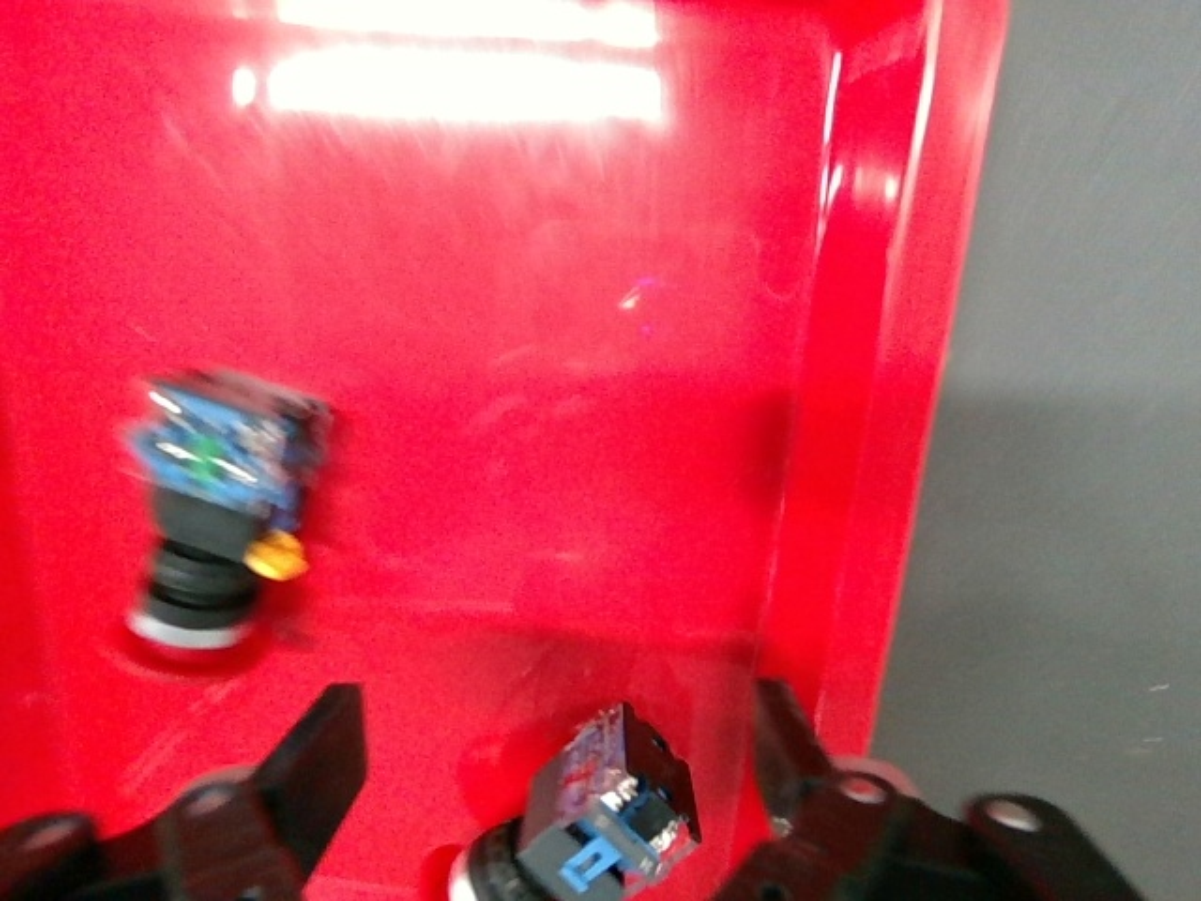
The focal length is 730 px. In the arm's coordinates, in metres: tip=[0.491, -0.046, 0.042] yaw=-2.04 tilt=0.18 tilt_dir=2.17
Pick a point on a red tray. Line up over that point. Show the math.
Red tray: at (565, 282)
Spot straight below the gripper: (583, 639)
Offset right in the image ≈ -0.001 m
Offset up in the image ≈ 0.098 m
Image right, in the arm's axes = (cos(yaw), sin(yaw)) = (cos(-2.04), sin(-2.04)) = (-0.452, -0.892)
Image up, in the arm's axes = (-sin(yaw), cos(yaw)) = (0.892, -0.452)
Move = offset right × image right + offset up × image up = -0.001 × (-0.452, -0.892) + 0.098 × (0.892, -0.452) = (0.088, -0.043) m
Target = tip + move = (0.491, -0.046) + (0.088, -0.043) = (0.579, -0.089) m
Length of the move = √(0.088² + (-0.043)²) = 0.098 m
Lined up before the move (within 0.02 m)? 0.098 ≥ 0.02, so no
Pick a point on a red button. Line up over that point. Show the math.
Red button: at (601, 817)
Spot straight below the gripper: (583, 639)
Offset right in the image ≈ 0.009 m
Offset up in the image ≈ -0.024 m
Image right, in the arm's axes = (cos(yaw), sin(yaw)) = (cos(-2.04), sin(-2.04)) = (-0.452, -0.892)
Image up, in the arm's axes = (-sin(yaw), cos(yaw)) = (0.892, -0.452)
Move = offset right × image right + offset up × image up = 0.009 × (-0.452, -0.892) + (-0.024) × (0.892, -0.452) = (-0.025, 0.003) m
Target = tip + move = (0.491, -0.046) + (-0.025, 0.003) = (0.466, -0.043) m
Length of the move = √((-0.025)² + 0.003²) = 0.025 m
Lined up before the move (within 0.02 m)? 0.025 ≥ 0.02, so no
